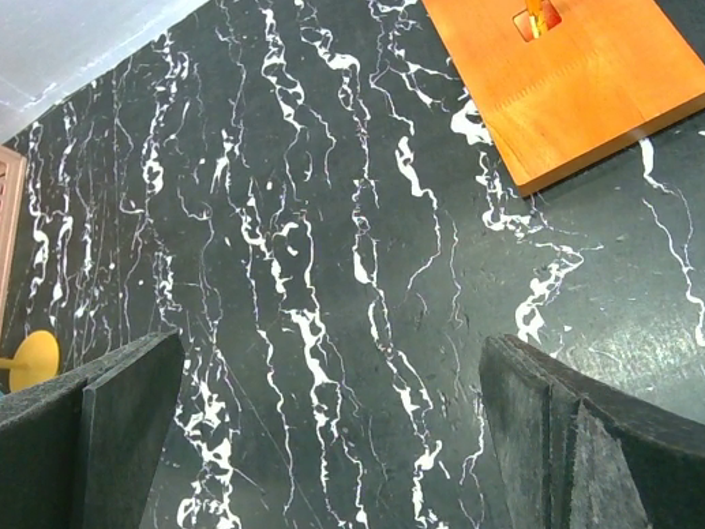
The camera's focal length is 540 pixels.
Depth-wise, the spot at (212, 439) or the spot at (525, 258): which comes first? The spot at (525, 258) sits closer.
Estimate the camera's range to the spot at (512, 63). Approximately 0.360 meters.
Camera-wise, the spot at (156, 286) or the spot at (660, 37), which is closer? The spot at (660, 37), it seems.
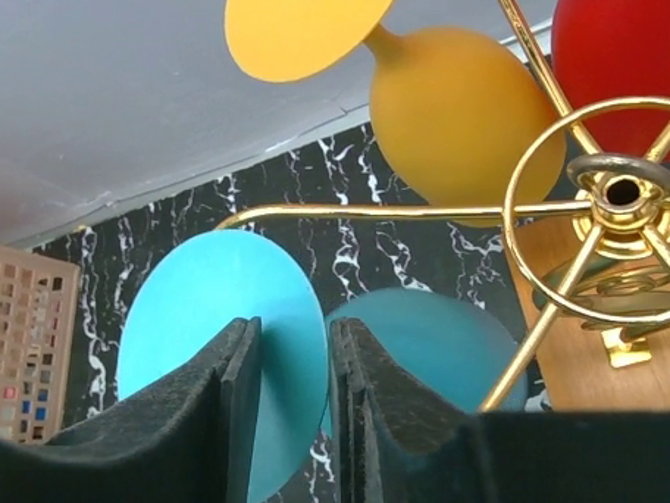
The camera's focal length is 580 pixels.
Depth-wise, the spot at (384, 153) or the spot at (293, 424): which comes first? The spot at (293, 424) sits closer.
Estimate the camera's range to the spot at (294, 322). Approximately 0.146 meters.
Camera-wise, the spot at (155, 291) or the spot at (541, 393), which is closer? The spot at (155, 291), it seems.
